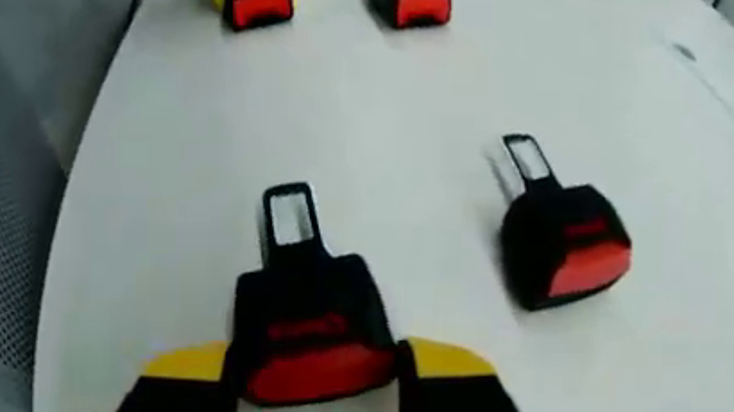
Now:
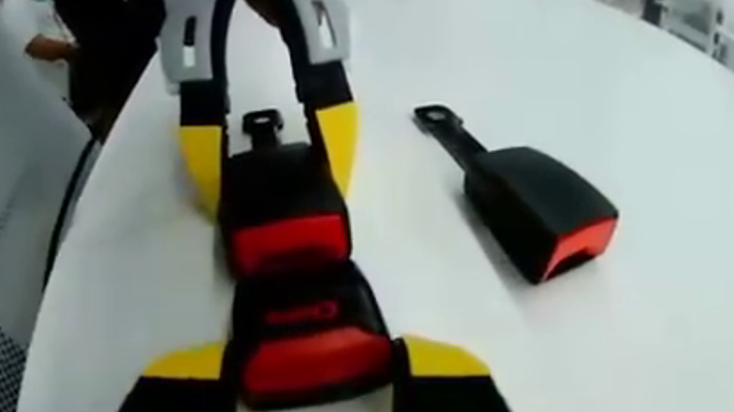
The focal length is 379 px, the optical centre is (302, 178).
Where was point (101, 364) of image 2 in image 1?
[154, 68]
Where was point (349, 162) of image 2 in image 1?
out of view
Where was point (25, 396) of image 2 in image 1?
[104, 93]
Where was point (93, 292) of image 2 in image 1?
[149, 46]
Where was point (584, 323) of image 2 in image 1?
[427, 47]
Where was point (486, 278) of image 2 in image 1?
[367, 26]
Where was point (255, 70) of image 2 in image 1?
out of view
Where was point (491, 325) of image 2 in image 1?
[364, 41]
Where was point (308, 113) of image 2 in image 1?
out of view
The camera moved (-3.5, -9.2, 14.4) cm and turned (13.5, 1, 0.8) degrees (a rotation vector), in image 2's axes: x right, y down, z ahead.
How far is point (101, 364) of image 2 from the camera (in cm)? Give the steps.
Match in image 1: (154, 68)
Lens distortion: too large to triangulate
Depth by eye ≈ 12.2 cm
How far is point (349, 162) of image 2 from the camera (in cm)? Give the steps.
Match in image 1: out of view, so can't triangulate
Depth by eye ≈ 18.0 cm
